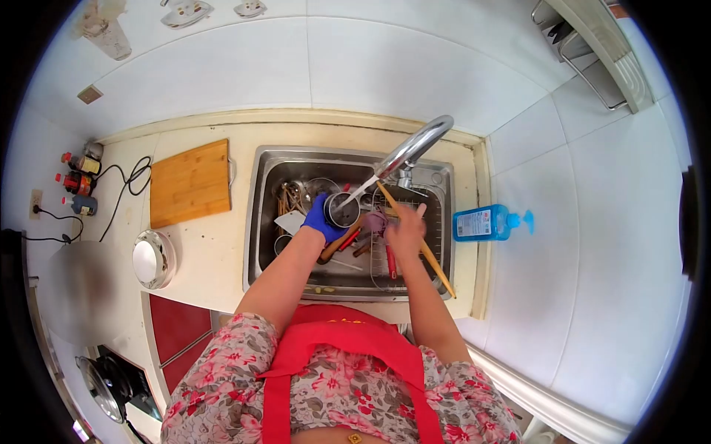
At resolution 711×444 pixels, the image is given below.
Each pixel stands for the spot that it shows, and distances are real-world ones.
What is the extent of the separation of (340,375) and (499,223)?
0.534 meters

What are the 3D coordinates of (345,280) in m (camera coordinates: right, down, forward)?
(-0.015, 0.202, 0.812)

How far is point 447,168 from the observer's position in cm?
66.8

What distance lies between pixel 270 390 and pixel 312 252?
0.951 ft

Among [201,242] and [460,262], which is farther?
[460,262]

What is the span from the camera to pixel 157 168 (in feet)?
1.847

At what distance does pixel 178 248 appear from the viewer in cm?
55.9

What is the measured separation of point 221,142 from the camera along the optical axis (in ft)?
1.951

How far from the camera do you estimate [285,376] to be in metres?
0.192

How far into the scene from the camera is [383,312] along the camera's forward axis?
581 mm

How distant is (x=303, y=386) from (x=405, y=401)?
0.112 m

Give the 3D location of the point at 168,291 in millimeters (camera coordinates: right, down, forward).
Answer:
(-558, 207, 515)

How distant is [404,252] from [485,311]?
37.8 cm

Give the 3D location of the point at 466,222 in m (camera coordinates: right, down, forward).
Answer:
(0.329, -0.005, 0.585)

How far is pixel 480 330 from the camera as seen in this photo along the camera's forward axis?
22.84 inches

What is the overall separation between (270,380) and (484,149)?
0.825m

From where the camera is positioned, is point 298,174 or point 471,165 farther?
point 298,174

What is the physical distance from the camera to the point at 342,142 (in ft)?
2.191

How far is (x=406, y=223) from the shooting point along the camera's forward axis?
20.50 inches

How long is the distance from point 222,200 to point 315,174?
1.212 ft
